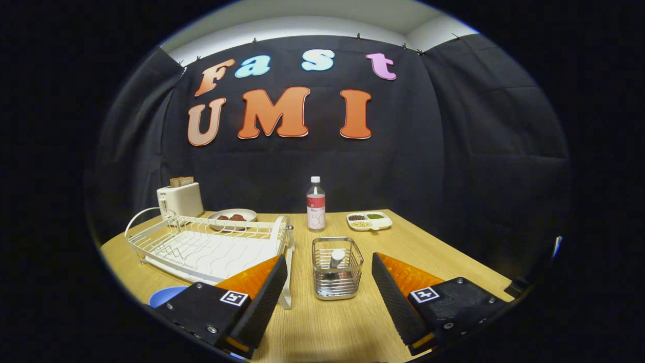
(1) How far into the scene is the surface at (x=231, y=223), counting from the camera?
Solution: around 391 millimeters
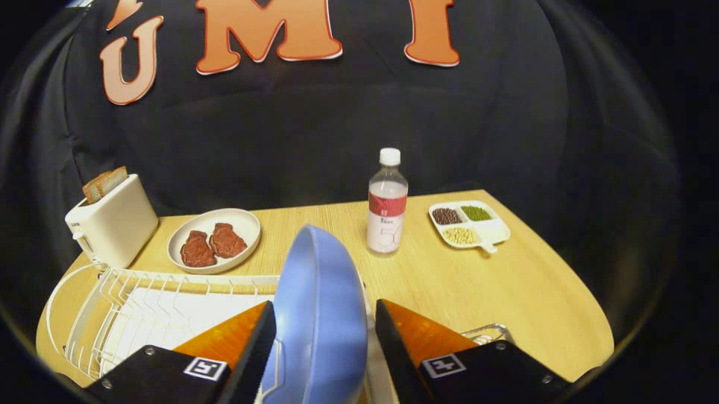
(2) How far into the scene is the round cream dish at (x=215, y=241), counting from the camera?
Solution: around 393 millimeters
